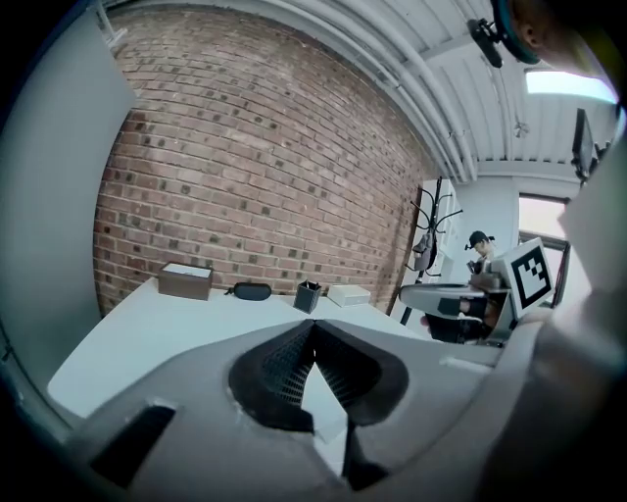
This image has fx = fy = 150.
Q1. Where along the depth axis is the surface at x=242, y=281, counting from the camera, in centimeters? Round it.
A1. Approx. 66 centimeters.

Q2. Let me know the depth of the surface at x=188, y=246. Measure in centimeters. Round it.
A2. Approx. 52 centimeters.

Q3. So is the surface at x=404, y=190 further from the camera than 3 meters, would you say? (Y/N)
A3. N.

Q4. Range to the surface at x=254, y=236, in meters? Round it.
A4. Approx. 0.66 meters.

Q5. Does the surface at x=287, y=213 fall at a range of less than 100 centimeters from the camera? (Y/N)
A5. Y.

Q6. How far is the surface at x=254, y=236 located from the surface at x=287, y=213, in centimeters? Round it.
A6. Approx. 20 centimeters.

